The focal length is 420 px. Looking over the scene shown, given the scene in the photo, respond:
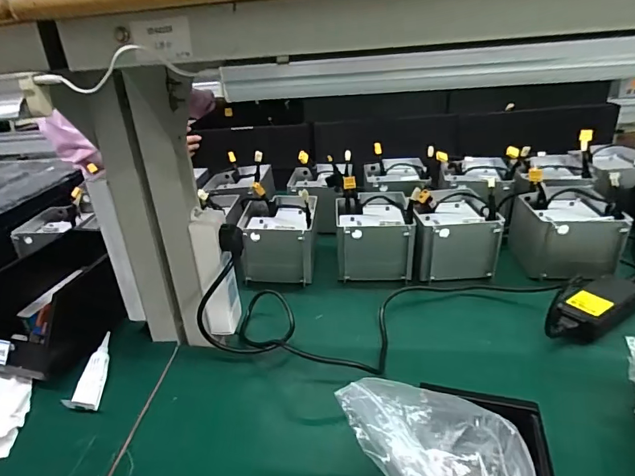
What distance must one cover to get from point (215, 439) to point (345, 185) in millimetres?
493

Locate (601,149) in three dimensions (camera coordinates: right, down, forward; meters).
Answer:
(0.639, -0.200, 1.028)

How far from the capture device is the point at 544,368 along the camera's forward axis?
1.886ft

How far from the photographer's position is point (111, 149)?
0.480 metres

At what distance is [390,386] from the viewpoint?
0.370 meters

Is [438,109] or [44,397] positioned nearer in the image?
[44,397]

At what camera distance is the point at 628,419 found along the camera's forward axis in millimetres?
488

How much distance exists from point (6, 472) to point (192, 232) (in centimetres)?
32.5

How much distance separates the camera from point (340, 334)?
62.0cm

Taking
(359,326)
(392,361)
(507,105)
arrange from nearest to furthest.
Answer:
(392,361) < (359,326) < (507,105)

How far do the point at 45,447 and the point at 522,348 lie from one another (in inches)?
23.93

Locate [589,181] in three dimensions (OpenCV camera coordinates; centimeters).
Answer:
(50.5, -10.5, 84.6)

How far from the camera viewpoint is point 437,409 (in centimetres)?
34.5

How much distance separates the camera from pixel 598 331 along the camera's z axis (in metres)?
0.587

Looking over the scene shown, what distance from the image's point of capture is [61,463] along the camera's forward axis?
0.431 metres

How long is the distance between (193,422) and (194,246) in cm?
20.8

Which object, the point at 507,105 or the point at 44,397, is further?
the point at 507,105

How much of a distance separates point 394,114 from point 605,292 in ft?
2.062

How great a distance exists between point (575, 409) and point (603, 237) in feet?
1.019

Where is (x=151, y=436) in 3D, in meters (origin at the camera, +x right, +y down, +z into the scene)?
(-0.188, 0.225, 0.465)

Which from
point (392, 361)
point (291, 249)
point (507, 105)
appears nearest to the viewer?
point (392, 361)

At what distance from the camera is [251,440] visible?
0.469 m

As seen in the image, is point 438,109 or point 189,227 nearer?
point 189,227
